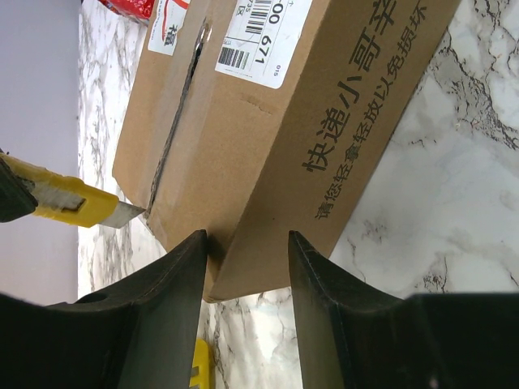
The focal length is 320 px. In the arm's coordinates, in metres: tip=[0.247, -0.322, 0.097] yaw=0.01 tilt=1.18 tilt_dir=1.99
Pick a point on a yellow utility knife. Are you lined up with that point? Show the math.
Yellow utility knife: pixel (66, 198)
Going straight down, the gripper lands at: (248, 238)
Error right in the image: about -0.062 m
Error up in the image: about 0.020 m
Image right, in the arm's axes = (cos(yaw), sin(yaw)) = (cos(0.01), sin(0.01)) = (1.000, 0.010)
Image up, in the arm's axes = (-sin(yaw), cos(yaw)) = (-0.010, 1.000)
Move = error right * image right + error up * image up = -0.062 * (1.000, 0.010) + 0.020 * (-0.010, 1.000) = (-0.062, 0.019) m
Target = tip + move = (0.247, -0.322) + (-0.062, 0.019) = (0.185, -0.303) m
Length of the move = sqrt((-0.062)^2 + 0.019^2) = 0.065 m
Lined up (within 0.02 m)? 0.065 >= 0.02, so no
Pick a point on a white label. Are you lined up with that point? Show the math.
White label: pixel (265, 27)
Going straight down, the gripper lands at: (248, 238)
Error right in the image: about 0.028 m
Error up in the image: about 0.086 m
Image right, in the arm's axes = (cos(yaw), sin(yaw)) = (cos(0.01), sin(0.01)) = (1.000, 0.010)
Image up, in the arm's axes = (-sin(yaw), cos(yaw)) = (-0.010, 1.000)
Move = error right * image right + error up * image up = 0.028 * (1.000, 0.010) + 0.086 * (-0.010, 1.000) = (0.027, 0.086) m
Target = tip + move = (0.247, -0.322) + (0.027, 0.086) = (0.274, -0.236) m
Length of the move = sqrt(0.027^2 + 0.086^2) = 0.090 m
Lined up (within 0.02 m)? 0.090 >= 0.02, so no
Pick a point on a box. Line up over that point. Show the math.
Box: pixel (258, 129)
Going straight down, the gripper lands at: (248, 238)
Error right in the image: about 0.020 m
Error up in the image: about 0.045 m
Image right, in the arm's axes = (cos(yaw), sin(yaw)) = (cos(0.01), sin(0.01)) = (1.000, 0.010)
Image up, in the arm's axes = (-sin(yaw), cos(yaw)) = (-0.010, 1.000)
Move = error right * image right + error up * image up = 0.020 * (1.000, 0.010) + 0.045 * (-0.010, 1.000) = (0.020, 0.045) m
Target = tip + move = (0.247, -0.322) + (0.020, 0.045) = (0.267, -0.277) m
Length of the move = sqrt(0.020^2 + 0.045^2) = 0.049 m
Lined up before the move (within 0.02 m)? 0.049 >= 0.02, so no
